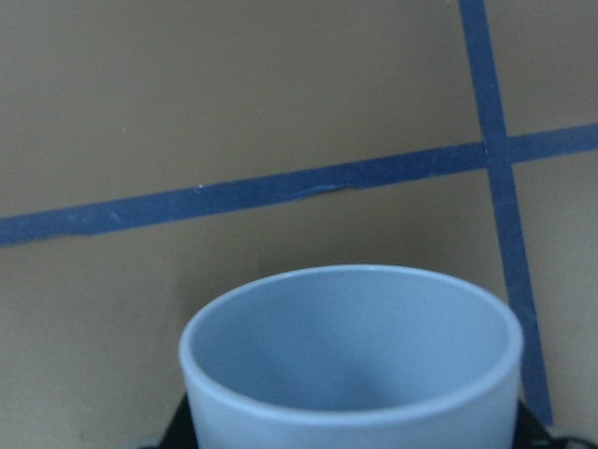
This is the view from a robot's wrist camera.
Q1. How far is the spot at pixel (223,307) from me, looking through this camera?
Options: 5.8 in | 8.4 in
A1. 5.8 in

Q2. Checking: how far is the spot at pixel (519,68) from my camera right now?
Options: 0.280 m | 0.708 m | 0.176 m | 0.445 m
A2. 0.176 m

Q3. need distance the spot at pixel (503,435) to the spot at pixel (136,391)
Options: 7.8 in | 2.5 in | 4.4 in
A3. 4.4 in

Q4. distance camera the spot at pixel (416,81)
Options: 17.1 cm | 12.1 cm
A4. 17.1 cm

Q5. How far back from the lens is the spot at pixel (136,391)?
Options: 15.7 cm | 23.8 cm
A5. 15.7 cm

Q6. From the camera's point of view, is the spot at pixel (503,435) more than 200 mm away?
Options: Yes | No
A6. No

